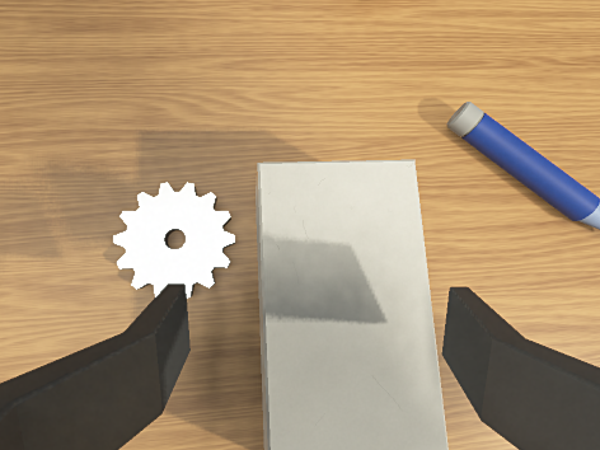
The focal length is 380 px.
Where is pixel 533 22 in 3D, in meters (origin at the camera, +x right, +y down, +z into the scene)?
(0.135, -0.118, 0.219)

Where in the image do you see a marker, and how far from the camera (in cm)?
(530,168), 18.9 cm

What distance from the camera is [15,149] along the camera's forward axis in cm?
17.2

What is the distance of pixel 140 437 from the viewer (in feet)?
0.538

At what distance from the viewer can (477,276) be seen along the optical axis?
0.634ft

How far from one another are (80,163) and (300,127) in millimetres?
107

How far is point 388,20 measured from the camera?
20.7 cm

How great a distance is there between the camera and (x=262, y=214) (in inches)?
5.19

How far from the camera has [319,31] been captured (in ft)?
0.659

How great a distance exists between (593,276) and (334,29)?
0.186m

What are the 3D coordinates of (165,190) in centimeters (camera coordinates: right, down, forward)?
(-6.1, -1.6, 17.1)

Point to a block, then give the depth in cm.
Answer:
[348,336], 13.0 cm

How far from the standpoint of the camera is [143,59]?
18.6 centimetres

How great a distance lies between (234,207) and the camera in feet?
0.597

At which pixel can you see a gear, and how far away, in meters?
[158, 229], 0.168 meters
